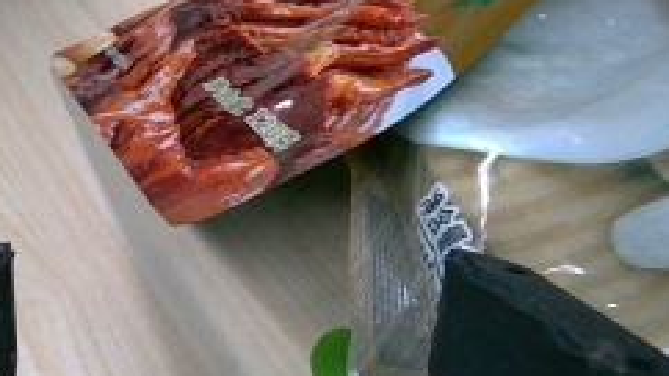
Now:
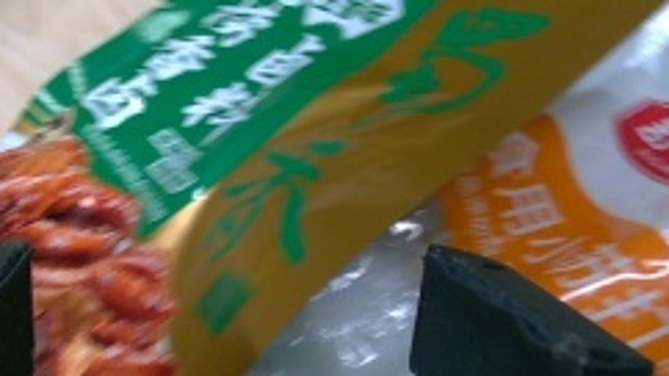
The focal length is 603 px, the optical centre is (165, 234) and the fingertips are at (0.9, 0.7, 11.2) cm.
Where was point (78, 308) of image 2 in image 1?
[313, 37]
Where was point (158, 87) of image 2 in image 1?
out of view
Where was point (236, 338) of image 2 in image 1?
out of view
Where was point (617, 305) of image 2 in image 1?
out of view
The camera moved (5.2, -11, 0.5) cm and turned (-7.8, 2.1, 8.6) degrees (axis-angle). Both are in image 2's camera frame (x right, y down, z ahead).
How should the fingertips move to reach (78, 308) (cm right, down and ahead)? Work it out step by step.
In image 1: (313, 37)
Lens distortion: small
Without the rotation = (313, 37) rotated by (7.8, -2.1, -8.6) degrees = (259, -76)
Parallax in y = -76 - 308 = -384 px
Pixels from centre = -76 - 234 = -310 px
Depth = (focal length × move down - pixels from centre × move ahead) / parallax = (603 × (-11) - (-310) × 0.5) / (-384) = (-6633 - (-155)) / (-384) = -6478 / (-384) = 16.9 cm
Right of the camera = (x - centre x) × depth / focal length = (78 - 165) × 16.9 / 603 = -2.4 cm
Down from the camera = (y - centre y) × depth / focal length = (308 - 234) × 16.9 / 603 = 2.1 cm
From the fingertips = (right, down, depth) - fingertips = (-2.4, 2.1, 16.9) - (0.9, 0.7, 11.2) = (-3.3, 1.4, 5.7) cm
Would the fingertips close on that exact spot? no
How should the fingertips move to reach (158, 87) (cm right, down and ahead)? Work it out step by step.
In image 1: out of view, so can't triangulate
Estimated depth ≈ 21.2 cm
Right of the camera = (x - centre x) × depth / focal length = (158 - 165) × 21.2 / 603 = -0.2 cm
Down from the camera = (y - centre y) × depth / focal length = (87 - 234) × 21.2 / 603 = -5.2 cm
From the fingertips = (right, down, depth) - fingertips = (-0.2, -5.2, 21.2) - (0.9, 0.7, 11.2) = (-1.1, -5.9, 10.0) cm
Would the fingertips close on that exact spot? no
